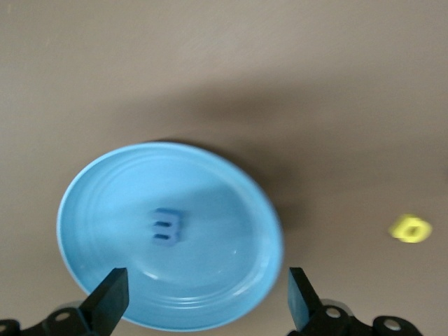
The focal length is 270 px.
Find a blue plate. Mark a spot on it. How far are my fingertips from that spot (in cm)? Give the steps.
Where the fingertips would meet: pixel (209, 273), depth ≈ 16.4 cm
Blue plate: pixel (99, 203), depth ≈ 24.2 cm
Forward = object depth − fingertip depth = 24.2 − 16.4 = 7.8 cm
Right of the fingertips ≈ -10.4 cm
Down from the fingertips ≈ -3.3 cm
Total distance = √(forward² + right² + down²) = √(7.8² + (-10.4)² + (-3.3)²) = 13.4 cm
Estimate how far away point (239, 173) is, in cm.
21.0
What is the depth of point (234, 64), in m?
0.207
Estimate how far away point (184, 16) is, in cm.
19.6
